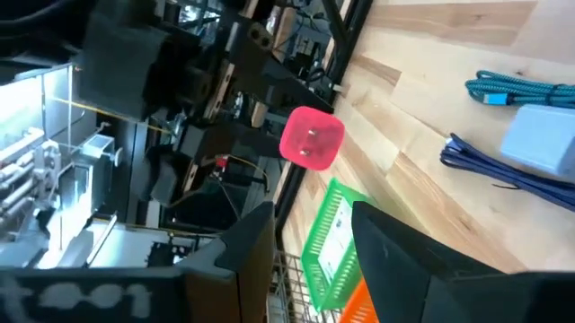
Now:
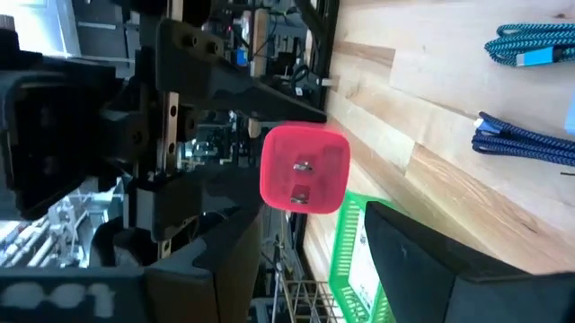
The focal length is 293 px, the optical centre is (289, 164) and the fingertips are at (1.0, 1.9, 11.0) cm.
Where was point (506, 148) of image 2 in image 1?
[462, 162]
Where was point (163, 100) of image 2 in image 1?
[224, 69]
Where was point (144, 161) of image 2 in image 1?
[199, 107]
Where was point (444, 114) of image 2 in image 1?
[426, 131]
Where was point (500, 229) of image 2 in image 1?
[446, 224]
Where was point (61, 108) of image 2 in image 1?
[170, 56]
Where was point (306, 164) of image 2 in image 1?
[315, 133]
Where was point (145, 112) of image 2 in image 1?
[211, 74]
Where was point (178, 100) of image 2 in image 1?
[232, 72]
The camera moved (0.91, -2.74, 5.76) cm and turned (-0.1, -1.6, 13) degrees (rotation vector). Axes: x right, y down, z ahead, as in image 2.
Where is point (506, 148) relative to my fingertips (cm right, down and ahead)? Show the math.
Same point in image 1: (462, 162)
Lens distortion: small
Without the rotation = (462, 162) rotated by (0.1, 1.6, -13) degrees = (468, 121)
Shift in x = 468 - 506 = -38 px
Pixels from centre = 468 - 289 = 179 px
Depth = (focal length * move right - pixels from centre * move ahead) / shift = (293 * 0.91 - 179 * 5.76) / (-38) = (266.63 - 1031.04) / (-38) = -764.41 / (-38) = 20.1 cm
Right of the camera ≈ 15.1 cm
Down from the camera ≈ -1.1 cm
Offset = (right, down, depth) - fingertips = (15.1, -1.1, 20.1) - (1.0, 1.9, 11.0) = (14.1, -3.0, 9.1) cm
Between the fingers? no
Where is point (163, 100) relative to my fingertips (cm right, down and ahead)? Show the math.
Same point in image 1: (224, 69)
Lens distortion: small
Without the rotation = (224, 69) rotated by (0.1, 1.6, -13) degrees = (213, 85)
Shift in x = 213 - 163 = 50 px
Pixels from centre = 213 - 289 = -76 px
Depth = (focal length * move right - pixels from centre * move ahead) / shift = (293 * 0.91 - (-76) * 5.76) / 50 = (266.63 - (-437.76)) / 50 = 704.39 / 50 = 14.1 cm
Right of the camera = (x - centre x) * depth / focal length = (163 - 289) * 14.1 / 293 = -6.1 cm
Down from the camera = (y - centre y) * depth / focal length = (100 - 164) * 14.1 / 293 = -3.1 cm
Offset = (right, down, depth) - fingertips = (-6.1, -3.1, 14.1) - (1.0, 1.9, 11.0) = (-7.1, -5.0, 3.1) cm
Between the fingers? no
